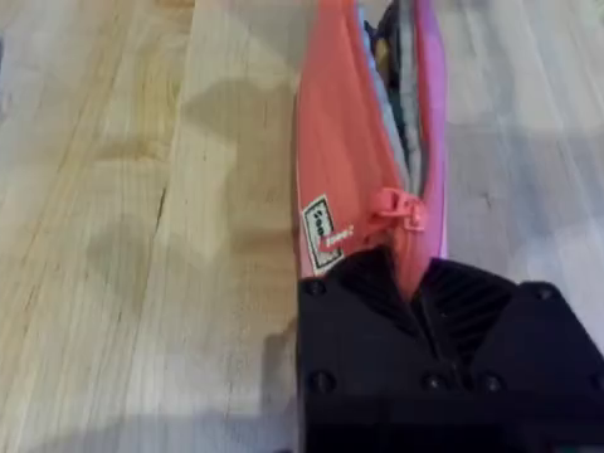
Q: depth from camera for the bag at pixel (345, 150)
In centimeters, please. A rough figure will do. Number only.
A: 20
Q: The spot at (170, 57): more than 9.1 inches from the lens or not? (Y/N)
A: Y
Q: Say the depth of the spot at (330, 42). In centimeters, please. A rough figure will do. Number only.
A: 22
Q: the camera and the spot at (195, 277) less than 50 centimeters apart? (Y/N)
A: Y
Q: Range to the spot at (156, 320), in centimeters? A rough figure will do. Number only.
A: 25
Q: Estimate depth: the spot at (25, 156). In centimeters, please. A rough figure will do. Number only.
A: 29
